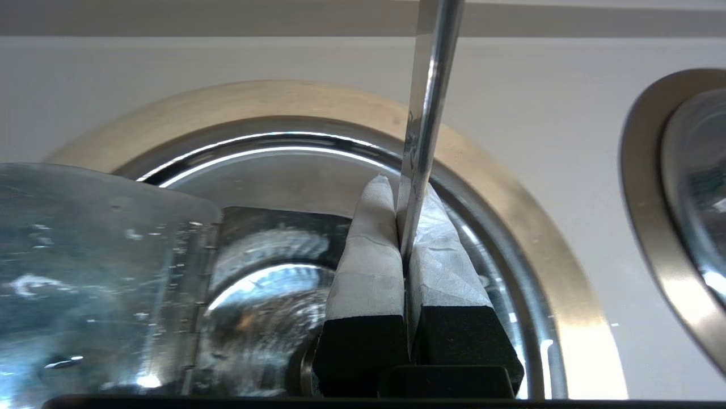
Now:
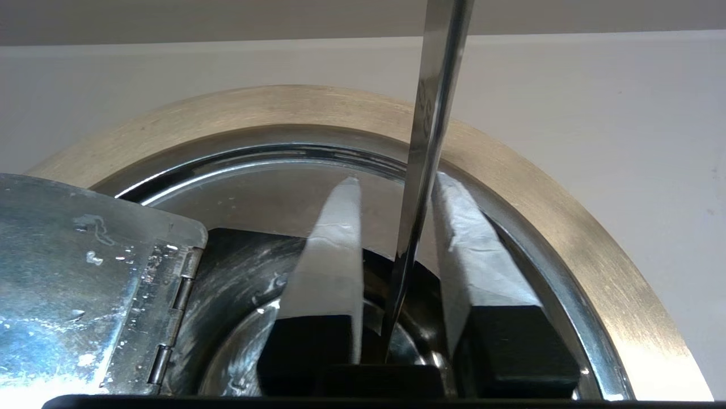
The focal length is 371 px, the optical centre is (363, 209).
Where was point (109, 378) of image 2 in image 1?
[161, 330]
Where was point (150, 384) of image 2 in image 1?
[193, 333]
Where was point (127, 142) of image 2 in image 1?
[136, 132]
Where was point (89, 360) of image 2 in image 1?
[143, 317]
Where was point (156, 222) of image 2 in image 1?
[180, 203]
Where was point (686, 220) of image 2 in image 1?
[591, 190]
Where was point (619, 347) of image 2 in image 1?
[544, 283]
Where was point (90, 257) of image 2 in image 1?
[130, 234]
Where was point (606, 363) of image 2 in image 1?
[535, 294]
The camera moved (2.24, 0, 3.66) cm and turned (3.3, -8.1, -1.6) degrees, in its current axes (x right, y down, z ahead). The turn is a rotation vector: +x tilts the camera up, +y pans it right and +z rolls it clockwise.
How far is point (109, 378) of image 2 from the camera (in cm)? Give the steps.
Match in image 1: (161, 330)
Lens distortion: small
Corrected for the turn = (161, 330) rotated by (-3.3, 8.1, 1.6) degrees = (218, 341)
Disparity in x = 218 - 109 = 109 px
Pixels from centre = 218 - 363 = -145 px
Depth = (focal length * move right - pixels from centre * move ahead) / disparity = (371 * 2.24 - (-145) * 3.66) / 109 = (831.04 - (-530.7)) / 109 = 1361.74 / 109 = 12.5 cm
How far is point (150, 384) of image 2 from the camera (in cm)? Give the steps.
Match in image 1: (193, 333)
Lens distortion: small
Corrected for the turn = (193, 333) rotated by (-3.3, 8.1, 1.6) degrees = (247, 346)
Disparity in x = 247 - 150 = 97 px
Pixels from centre = 247 - 363 = -116 px
Depth = (focal length * move right - pixels from centre * move ahead) / disparity = (371 * 2.24 - (-116) * 3.66) / 97 = (831.04 - (-424.56)) / 97 = 1255.6 / 97 = 12.9 cm
